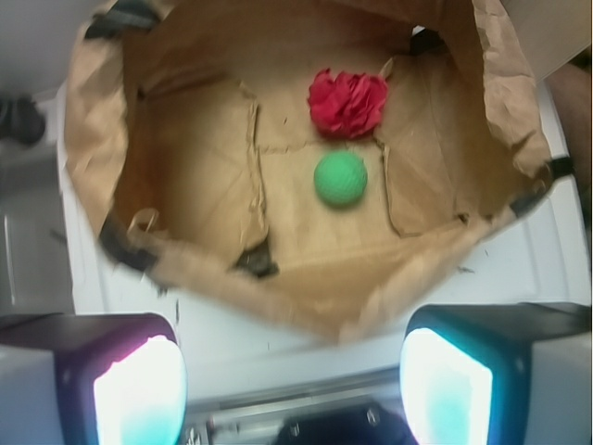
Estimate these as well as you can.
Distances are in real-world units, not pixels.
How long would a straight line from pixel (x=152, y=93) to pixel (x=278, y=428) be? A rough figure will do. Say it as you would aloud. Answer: Twenty-nine centimetres.
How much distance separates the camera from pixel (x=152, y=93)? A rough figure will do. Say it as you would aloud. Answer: Twenty-five centimetres.
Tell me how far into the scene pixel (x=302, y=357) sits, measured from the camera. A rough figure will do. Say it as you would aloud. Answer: Twenty-four centimetres.
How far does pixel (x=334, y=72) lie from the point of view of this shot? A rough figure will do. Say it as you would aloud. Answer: Twenty-five centimetres.
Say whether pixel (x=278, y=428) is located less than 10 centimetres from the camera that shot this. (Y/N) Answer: N.
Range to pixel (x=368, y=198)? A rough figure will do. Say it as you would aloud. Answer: Twenty-five centimetres.
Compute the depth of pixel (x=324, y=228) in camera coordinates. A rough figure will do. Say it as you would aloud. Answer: Twenty-five centimetres.
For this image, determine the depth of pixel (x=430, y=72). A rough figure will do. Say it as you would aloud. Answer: Twenty-four centimetres.
